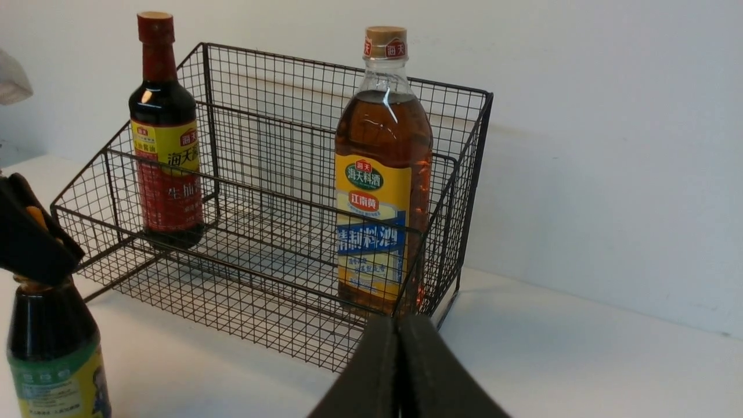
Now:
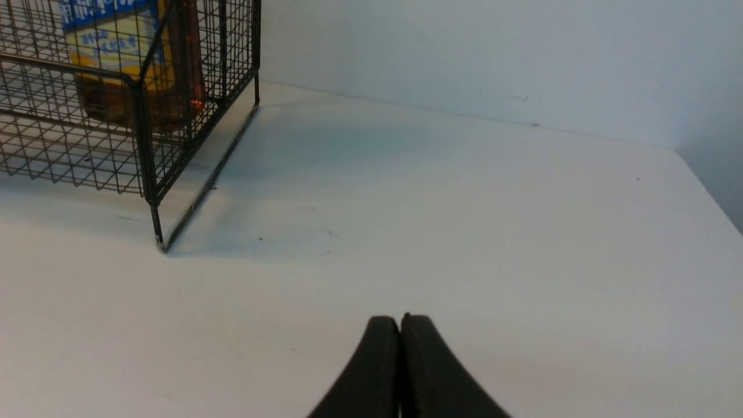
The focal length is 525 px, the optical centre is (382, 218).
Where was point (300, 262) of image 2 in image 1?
out of view
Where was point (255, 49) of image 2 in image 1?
[461, 249]
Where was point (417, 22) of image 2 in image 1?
[605, 234]
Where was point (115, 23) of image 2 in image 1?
[374, 255]
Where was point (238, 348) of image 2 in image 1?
out of view
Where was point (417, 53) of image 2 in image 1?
[603, 259]
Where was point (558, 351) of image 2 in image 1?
out of view
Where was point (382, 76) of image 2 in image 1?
[569, 273]
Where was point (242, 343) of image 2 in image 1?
out of view
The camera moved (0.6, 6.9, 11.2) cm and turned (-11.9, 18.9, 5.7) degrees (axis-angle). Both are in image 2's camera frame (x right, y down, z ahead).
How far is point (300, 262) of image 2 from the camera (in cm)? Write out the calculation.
Match in image 1: out of view, so can't triangulate
Depth by eye ≈ 35.9 cm
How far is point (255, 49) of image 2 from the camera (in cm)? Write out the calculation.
Match in image 1: (461, 249)
Lens distortion: small
Corrected for the turn = (461, 249) rotated by (11.9, -18.9, -5.7) degrees = (283, 139)
Disparity in y = 139 − 49 = 90 px
Pixels from centre = 139 − 218 = -79 px
Depth = (focal length × move down − pixels from centre × move ahead) ÷ disparity = (525 × 6.9 − (-79) × 11.2) ÷ 90 = (3622.5 − (-884.8)) ÷ 90 = 4507.3 ÷ 90 = 50.1 cm
